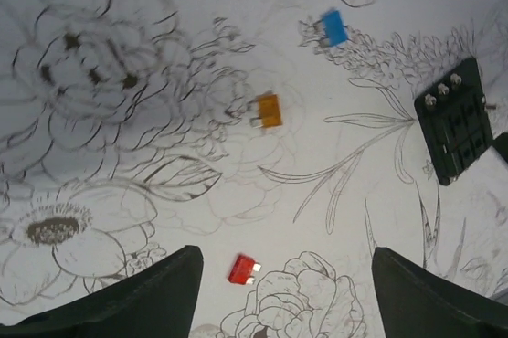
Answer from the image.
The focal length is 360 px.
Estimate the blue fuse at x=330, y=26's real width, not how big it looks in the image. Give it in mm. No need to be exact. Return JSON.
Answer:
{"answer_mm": 16}
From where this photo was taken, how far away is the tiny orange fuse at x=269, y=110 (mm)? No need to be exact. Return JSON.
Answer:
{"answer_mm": 221}
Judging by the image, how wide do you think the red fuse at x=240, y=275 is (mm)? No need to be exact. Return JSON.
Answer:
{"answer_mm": 16}
